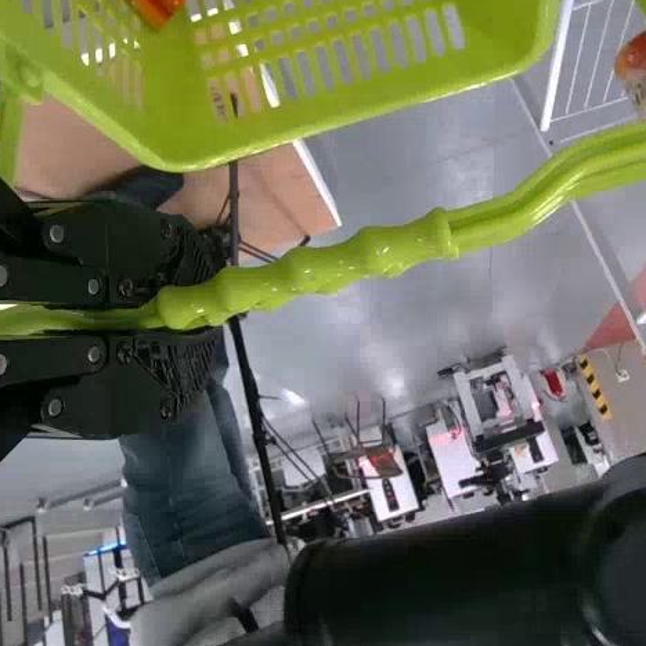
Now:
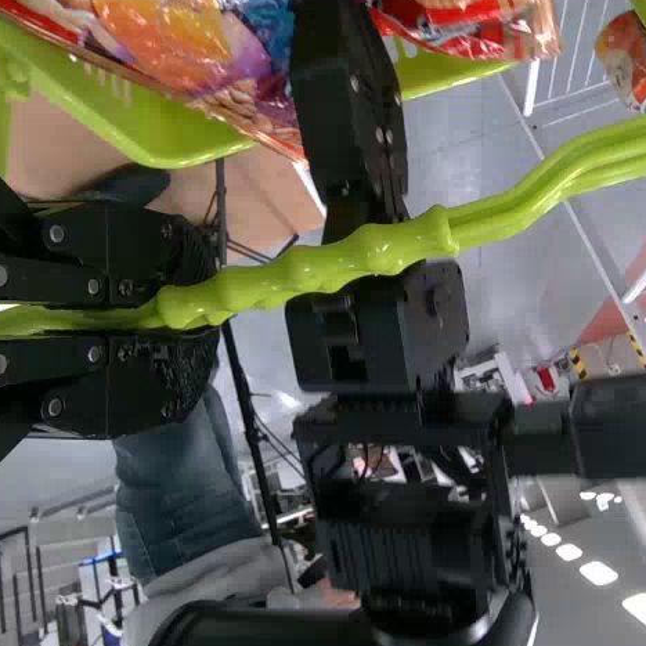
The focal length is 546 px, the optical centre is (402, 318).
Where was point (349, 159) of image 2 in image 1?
moved
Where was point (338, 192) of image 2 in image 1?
moved
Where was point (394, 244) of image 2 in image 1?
moved
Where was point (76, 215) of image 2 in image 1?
on the gripper
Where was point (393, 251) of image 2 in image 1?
moved
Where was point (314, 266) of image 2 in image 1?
moved
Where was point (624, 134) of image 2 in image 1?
moved
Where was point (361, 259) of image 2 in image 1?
moved
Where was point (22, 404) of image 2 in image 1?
on the gripper
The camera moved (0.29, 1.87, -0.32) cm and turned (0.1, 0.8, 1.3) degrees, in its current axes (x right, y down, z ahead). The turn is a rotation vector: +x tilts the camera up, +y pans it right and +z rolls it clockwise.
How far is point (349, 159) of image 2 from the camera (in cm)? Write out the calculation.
In image 1: it moved, so can't triangulate
Estimated depth ≈ 18.6 cm
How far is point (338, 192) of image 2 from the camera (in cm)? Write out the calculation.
In image 1: it moved, so can't triangulate
Estimated depth ≈ 19.1 cm
